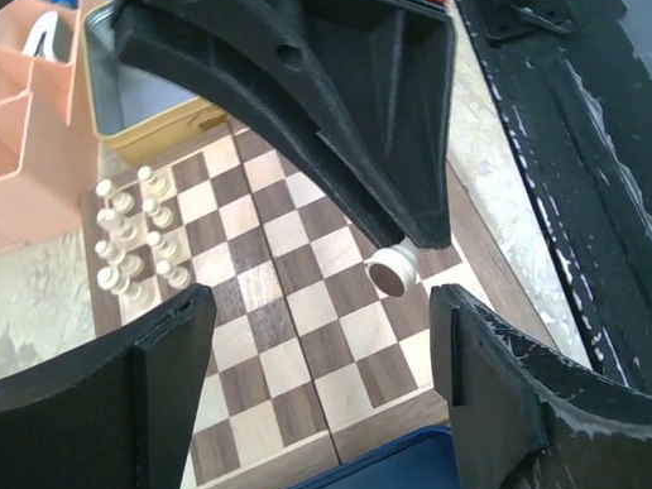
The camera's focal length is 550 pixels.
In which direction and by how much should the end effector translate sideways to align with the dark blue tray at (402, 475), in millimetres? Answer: Probably 35 millimetres to the right.
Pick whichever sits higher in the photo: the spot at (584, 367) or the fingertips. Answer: The fingertips are higher in the photo.
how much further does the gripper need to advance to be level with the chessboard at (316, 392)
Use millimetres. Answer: Close to 62 millimetres.
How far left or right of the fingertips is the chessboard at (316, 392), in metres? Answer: Just about 0.017 metres to the left.
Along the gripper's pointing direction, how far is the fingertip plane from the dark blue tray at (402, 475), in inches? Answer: That'd be 0.7 inches.
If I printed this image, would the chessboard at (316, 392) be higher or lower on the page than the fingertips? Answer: The chessboard at (316, 392) is lower in the image.
